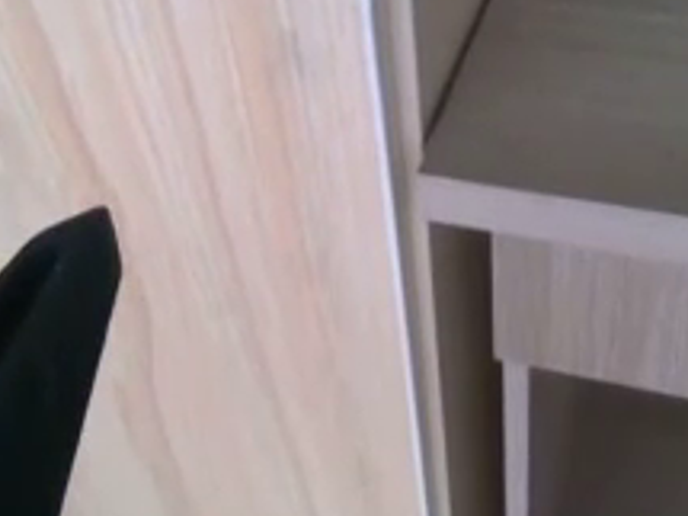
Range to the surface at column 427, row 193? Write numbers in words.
Four hundred fifty-six millimetres
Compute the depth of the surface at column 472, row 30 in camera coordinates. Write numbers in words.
Five hundred eight millimetres
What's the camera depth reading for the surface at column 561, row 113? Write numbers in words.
Four hundred sixty-five millimetres
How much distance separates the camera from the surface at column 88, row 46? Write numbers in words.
Four hundred fifty-two millimetres
